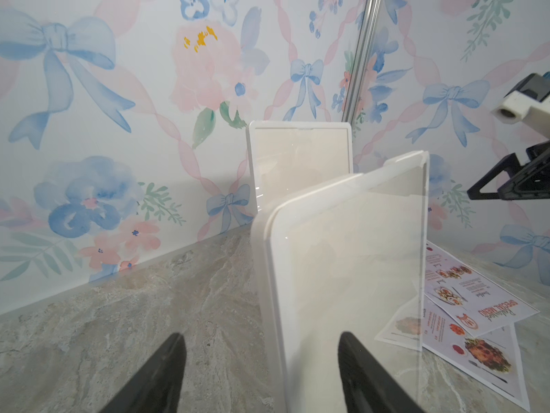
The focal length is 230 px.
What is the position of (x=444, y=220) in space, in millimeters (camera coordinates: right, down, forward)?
(531, 43, 754)

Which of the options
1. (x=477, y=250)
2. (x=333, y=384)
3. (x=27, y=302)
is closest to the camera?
(x=333, y=384)

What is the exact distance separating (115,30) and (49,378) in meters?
0.471

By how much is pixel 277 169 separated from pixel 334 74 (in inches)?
21.60

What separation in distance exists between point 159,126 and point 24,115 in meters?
0.185

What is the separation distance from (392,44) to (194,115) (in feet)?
2.177

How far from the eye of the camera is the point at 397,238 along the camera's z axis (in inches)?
7.44

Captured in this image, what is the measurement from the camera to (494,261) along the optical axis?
27.18 inches

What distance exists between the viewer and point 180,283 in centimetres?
44.2

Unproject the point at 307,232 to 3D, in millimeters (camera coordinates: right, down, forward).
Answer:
(13, 10, 100)

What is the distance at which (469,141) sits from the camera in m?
0.675

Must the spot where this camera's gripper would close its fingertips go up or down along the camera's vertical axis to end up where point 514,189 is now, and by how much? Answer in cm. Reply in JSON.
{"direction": "up", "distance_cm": 7.3}

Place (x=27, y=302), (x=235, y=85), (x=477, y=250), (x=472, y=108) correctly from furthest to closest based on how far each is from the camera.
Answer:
1. (x=477, y=250)
2. (x=472, y=108)
3. (x=235, y=85)
4. (x=27, y=302)

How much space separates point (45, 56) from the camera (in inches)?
11.92

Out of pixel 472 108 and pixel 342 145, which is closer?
pixel 342 145

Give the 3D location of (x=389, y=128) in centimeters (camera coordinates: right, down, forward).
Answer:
(38.4, -24.6, 80.5)

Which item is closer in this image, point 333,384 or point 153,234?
point 333,384

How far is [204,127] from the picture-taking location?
508mm

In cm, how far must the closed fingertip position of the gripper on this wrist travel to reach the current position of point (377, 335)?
12.1

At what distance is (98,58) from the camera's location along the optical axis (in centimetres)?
34.3

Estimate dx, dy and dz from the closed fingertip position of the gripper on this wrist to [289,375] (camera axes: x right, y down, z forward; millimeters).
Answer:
(11, 12, -1)

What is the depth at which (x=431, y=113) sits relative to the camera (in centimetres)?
72.0

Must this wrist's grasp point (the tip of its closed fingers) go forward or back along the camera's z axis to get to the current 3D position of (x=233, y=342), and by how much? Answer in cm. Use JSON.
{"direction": "forward", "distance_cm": 25.7}

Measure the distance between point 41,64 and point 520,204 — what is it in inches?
40.49

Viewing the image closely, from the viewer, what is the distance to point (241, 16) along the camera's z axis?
486 mm

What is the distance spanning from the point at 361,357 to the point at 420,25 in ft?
2.941
